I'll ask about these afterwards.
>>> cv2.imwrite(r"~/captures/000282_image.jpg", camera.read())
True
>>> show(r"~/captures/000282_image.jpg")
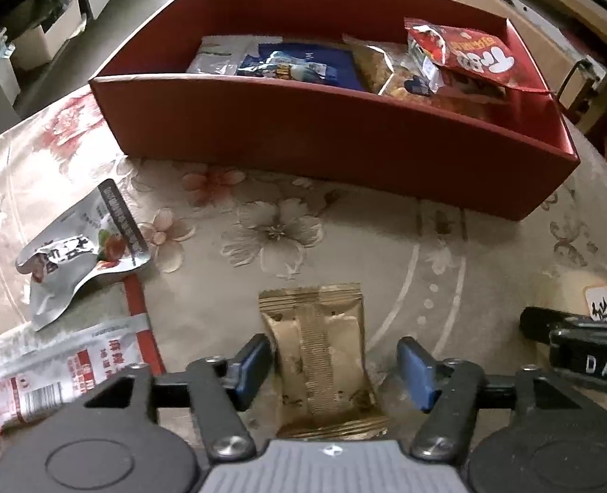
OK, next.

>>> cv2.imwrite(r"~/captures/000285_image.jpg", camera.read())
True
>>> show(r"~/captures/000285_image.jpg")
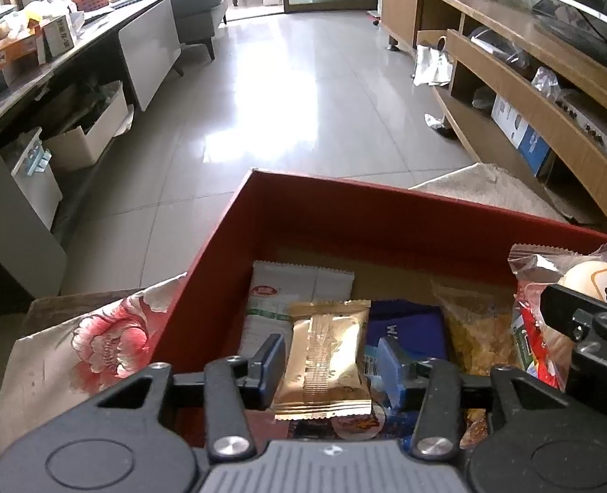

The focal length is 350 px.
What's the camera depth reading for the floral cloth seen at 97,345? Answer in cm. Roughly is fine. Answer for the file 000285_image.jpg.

23 cm or so.

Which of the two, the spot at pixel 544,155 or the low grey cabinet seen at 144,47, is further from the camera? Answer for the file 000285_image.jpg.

The more distant is the low grey cabinet seen at 144,47.

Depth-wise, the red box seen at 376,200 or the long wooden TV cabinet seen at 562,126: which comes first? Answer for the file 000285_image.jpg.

Looks like the red box.

